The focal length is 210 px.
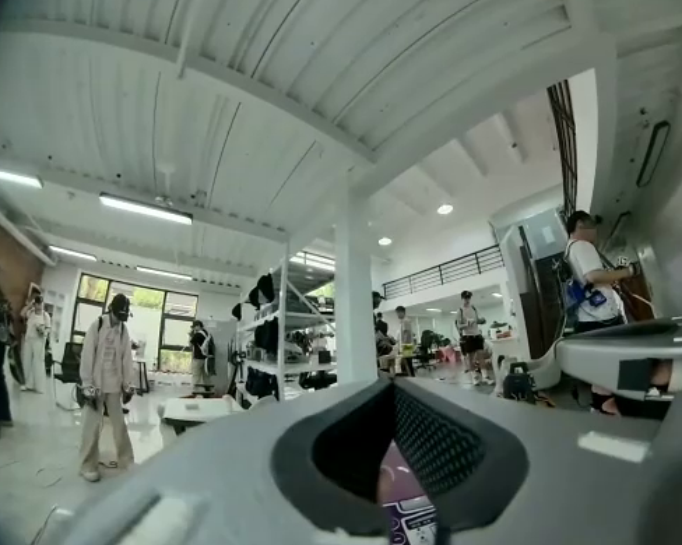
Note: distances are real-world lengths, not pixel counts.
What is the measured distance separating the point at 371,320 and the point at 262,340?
870 millimetres

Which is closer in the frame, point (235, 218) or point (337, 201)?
point (337, 201)

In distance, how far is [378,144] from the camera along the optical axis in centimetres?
177.7

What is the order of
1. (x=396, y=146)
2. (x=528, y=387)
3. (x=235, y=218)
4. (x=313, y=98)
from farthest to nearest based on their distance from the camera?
(x=235, y=218) → (x=396, y=146) → (x=313, y=98) → (x=528, y=387)

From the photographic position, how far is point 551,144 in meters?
2.934

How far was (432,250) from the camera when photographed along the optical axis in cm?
615.0

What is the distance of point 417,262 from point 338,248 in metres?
4.937

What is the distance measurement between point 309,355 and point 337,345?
2.135 feet

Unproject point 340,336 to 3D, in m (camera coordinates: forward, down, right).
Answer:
(1.651, 0.506, -0.014)

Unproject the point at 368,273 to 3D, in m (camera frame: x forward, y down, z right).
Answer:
(1.805, 0.005, 0.232)

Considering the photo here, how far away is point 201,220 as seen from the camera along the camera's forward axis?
262.1 cm

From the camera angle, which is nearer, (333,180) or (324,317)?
(324,317)

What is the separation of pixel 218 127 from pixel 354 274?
177.5 cm

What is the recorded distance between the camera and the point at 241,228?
290.5 centimetres

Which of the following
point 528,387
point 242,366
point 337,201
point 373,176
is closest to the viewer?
point 528,387

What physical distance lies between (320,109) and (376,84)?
48.0 centimetres

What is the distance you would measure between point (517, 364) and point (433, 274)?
501.9 centimetres

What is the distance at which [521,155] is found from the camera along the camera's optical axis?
359.4 centimetres

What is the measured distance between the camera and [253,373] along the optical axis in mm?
1915

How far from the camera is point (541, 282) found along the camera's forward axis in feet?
10.602

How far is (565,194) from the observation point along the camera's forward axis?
2875 millimetres

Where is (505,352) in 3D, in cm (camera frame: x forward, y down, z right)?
(216.0, 110.2, 214.1)

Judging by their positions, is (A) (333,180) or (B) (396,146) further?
(A) (333,180)
